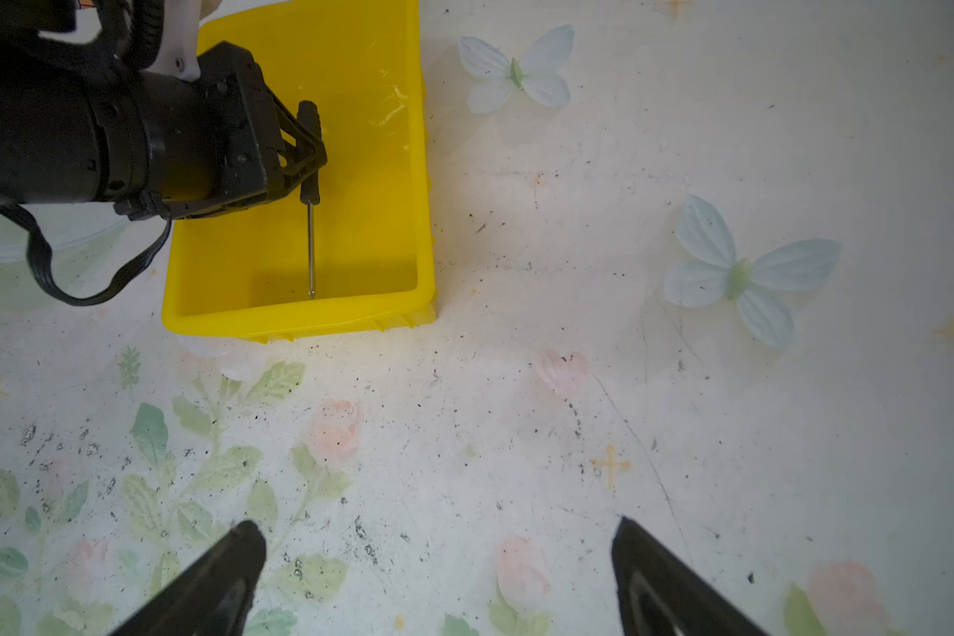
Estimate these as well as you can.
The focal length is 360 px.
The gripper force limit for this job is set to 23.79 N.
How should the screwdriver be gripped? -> Hold it firmly by its black handle rather than the thin shaft.
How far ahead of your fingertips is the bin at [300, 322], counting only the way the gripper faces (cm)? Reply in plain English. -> Moving straight along its axis, the tool tip reaches the level of the bin at [300, 322] after 13.3 centimetres.
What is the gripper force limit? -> 23.79 N
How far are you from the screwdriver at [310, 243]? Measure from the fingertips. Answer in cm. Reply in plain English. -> Measured from the fingertips, the screwdriver at [310, 243] is 24.6 centimetres away.
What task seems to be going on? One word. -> Pick-and-place
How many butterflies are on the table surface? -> There are two butterflies.
